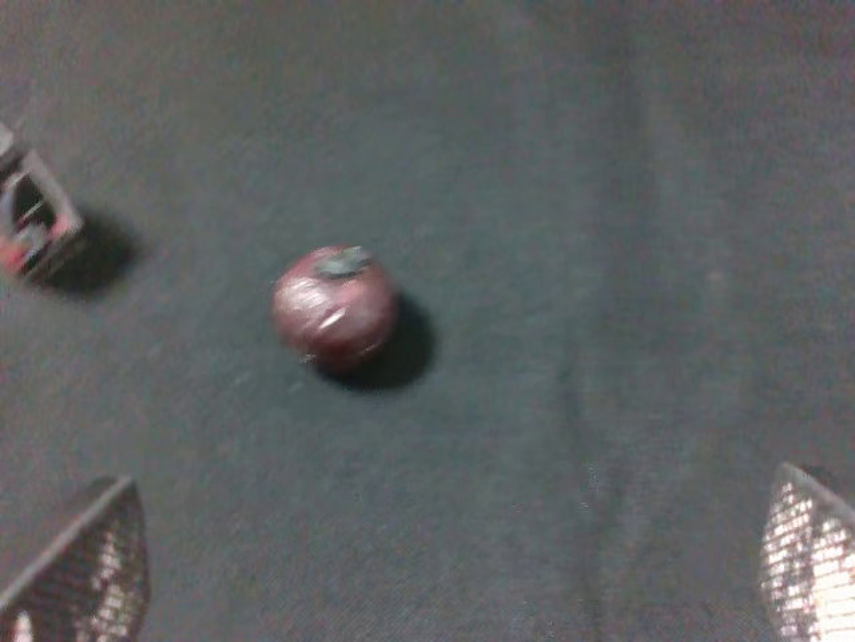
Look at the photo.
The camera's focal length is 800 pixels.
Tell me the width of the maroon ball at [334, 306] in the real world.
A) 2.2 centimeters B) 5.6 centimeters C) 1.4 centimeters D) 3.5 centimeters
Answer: B)
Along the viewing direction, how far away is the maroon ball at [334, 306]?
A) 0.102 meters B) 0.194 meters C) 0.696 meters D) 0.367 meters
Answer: D)
